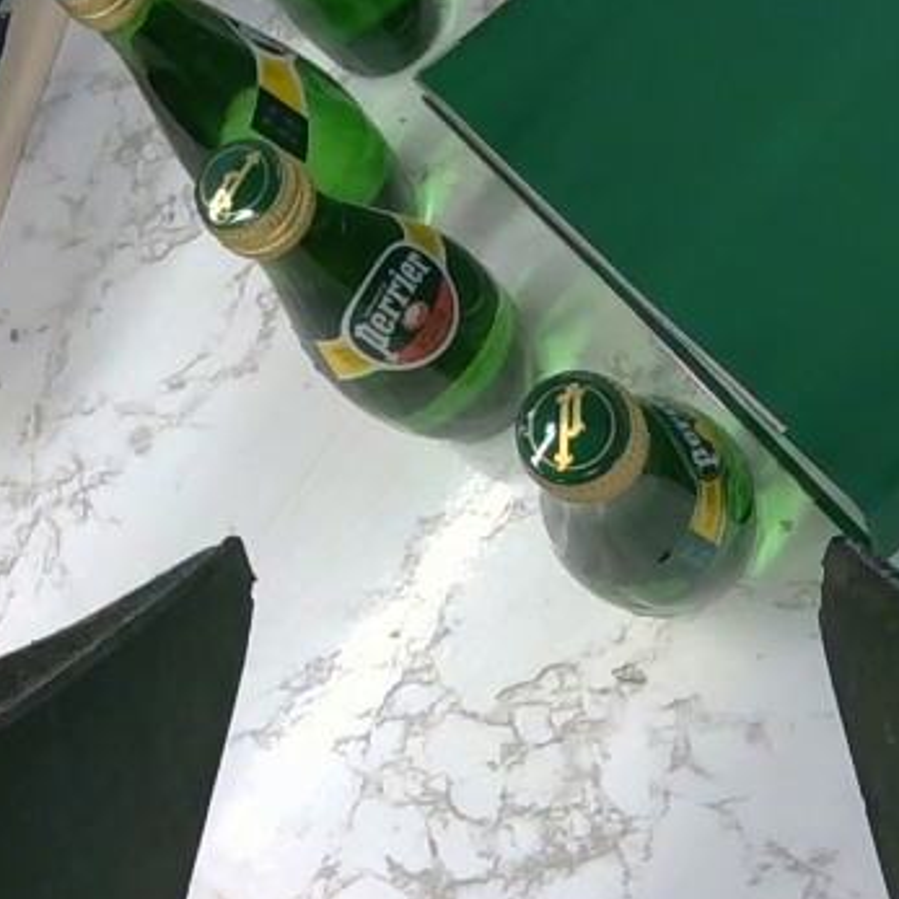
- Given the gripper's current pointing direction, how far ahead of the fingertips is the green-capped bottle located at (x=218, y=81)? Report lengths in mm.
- 217 mm
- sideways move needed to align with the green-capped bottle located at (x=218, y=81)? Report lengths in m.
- Left: 0.101 m
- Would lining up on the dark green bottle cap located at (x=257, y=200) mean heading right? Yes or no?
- No
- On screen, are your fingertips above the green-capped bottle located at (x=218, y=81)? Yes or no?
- No
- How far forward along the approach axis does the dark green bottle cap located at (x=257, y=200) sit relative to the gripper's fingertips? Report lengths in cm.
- 12.4 cm
